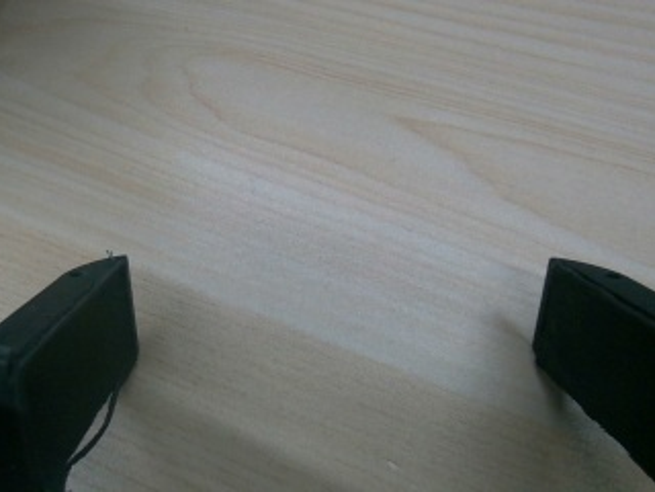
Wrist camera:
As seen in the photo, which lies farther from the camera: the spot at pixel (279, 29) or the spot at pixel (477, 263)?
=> spot at pixel (279, 29)
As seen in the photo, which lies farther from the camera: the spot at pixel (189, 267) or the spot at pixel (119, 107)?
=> spot at pixel (119, 107)
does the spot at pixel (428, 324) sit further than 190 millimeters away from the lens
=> No.
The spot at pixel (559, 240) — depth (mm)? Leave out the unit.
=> 117
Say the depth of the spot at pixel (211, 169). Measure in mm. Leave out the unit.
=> 121
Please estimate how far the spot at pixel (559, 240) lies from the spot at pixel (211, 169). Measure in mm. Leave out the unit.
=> 93
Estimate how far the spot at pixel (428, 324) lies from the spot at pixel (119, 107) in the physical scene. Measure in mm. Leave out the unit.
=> 108
